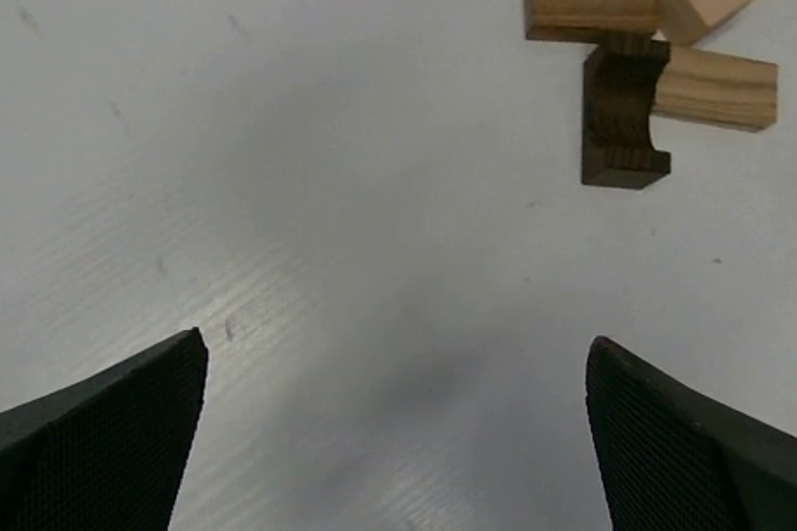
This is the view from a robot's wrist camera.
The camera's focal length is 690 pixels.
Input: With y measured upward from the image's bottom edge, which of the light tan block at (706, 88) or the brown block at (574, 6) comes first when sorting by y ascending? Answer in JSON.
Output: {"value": "the light tan block"}
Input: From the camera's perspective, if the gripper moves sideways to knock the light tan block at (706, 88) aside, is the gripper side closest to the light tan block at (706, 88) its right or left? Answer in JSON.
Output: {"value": "right"}
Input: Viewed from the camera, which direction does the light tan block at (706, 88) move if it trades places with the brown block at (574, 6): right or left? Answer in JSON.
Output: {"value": "left"}
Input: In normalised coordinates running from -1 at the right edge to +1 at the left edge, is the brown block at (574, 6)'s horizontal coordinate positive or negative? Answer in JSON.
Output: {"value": "negative"}
